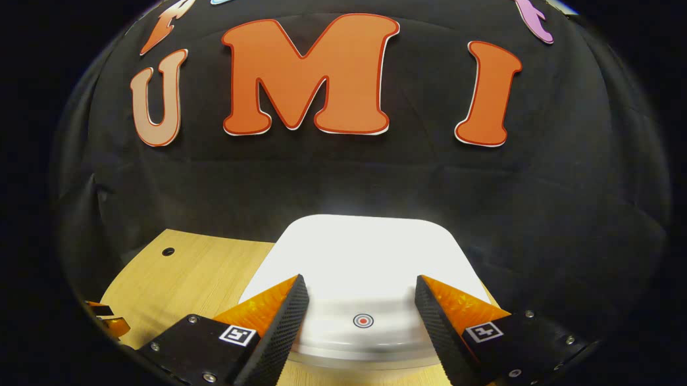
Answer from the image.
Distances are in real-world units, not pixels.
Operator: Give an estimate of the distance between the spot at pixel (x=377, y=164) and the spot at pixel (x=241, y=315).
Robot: 398 millimeters.
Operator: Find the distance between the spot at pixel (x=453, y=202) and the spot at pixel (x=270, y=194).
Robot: 458 millimeters.
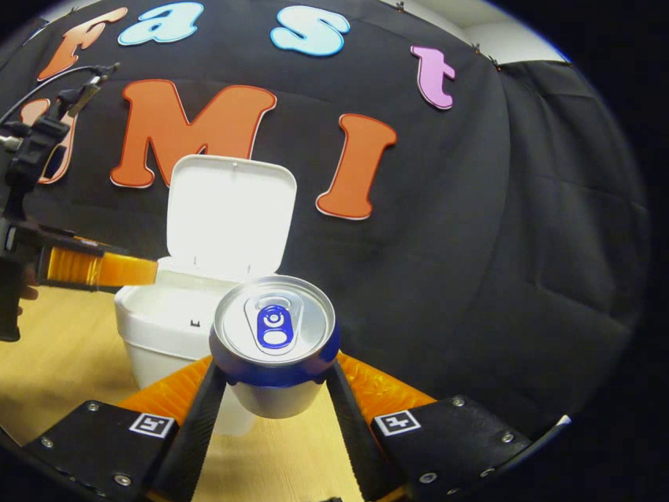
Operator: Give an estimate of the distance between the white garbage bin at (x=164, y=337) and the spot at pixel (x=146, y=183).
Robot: 432 millimeters.
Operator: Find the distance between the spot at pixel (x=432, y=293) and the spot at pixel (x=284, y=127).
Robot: 642 millimeters.
